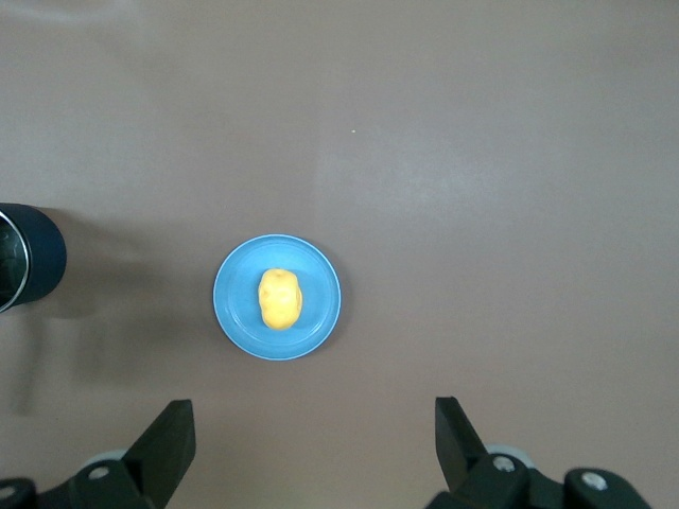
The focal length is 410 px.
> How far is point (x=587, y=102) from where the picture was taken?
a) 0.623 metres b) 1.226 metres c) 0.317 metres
a
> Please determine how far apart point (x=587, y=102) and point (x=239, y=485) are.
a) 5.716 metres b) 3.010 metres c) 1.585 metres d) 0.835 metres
d
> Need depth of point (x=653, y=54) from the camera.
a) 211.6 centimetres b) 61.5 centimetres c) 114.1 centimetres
b
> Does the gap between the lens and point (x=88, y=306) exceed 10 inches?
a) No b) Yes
b
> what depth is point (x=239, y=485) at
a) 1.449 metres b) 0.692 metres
b
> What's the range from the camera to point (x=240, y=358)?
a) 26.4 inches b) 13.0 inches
a
